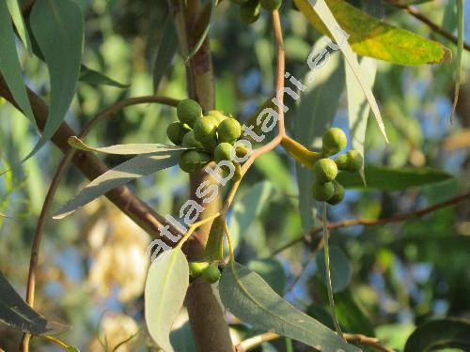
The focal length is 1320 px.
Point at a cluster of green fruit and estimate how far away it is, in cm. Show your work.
Pixel: (333, 167)
Edges: (325, 201), (341, 130)
Size in pixels = √((341 − 325)² + (201 − 130)²) = 73 px
Real size ≈ 3.6 cm
Distance from the camera = focal length × real size ÷ size in pixels = 1320 × 3.6 ÷ 73 = 65.1 cm
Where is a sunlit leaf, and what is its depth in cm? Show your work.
Pixel: (119, 178)
Edges: (54, 216), (179, 150)
Size in pixels = √((179 − 54)² + (216 − 150)²) = 141 px
Real size ≈ 6.7 cm
Distance from the camera = focal length × real size ÷ size in pixels = 1320 × 6.7 ÷ 141 = 62.7 cm
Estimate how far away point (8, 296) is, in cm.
66.0
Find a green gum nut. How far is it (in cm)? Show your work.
Pixel: (189, 112)
Edges: (181, 100), (195, 122)
Size in pixels = √((195 − 181)² + (122 − 100)²) = 26 px
Real size ≈ 1.2 cm
Distance from the camera = focal length × real size ÷ size in pixels = 1320 × 1.2 ÷ 26 = 60.9 cm
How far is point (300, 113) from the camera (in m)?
0.81
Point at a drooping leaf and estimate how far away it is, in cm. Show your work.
Pixel: (315, 126)
Edges: (304, 229), (332, 54)
Size in pixels = √((332 − 304)² + (229 − 54)²) = 177 px
Real size ≈ 11.0 cm
Distance from the camera = focal length × real size ÷ size in pixels = 1320 × 11.0 ÷ 177 = 82.0 cm
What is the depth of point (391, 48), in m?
0.69
